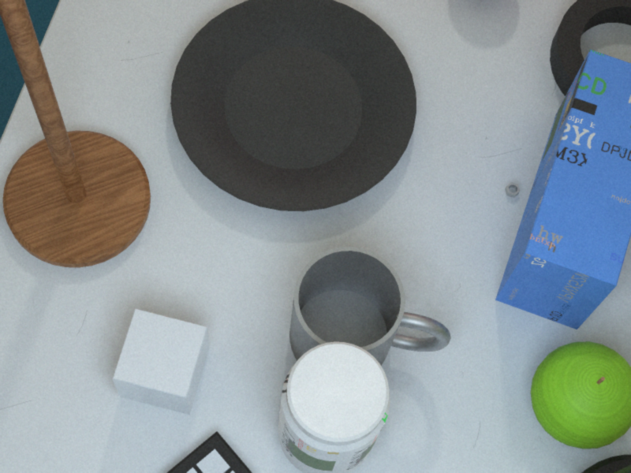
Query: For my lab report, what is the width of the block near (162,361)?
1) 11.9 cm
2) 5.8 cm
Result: 2
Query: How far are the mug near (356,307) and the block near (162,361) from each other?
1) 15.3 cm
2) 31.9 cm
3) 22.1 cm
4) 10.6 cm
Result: 1
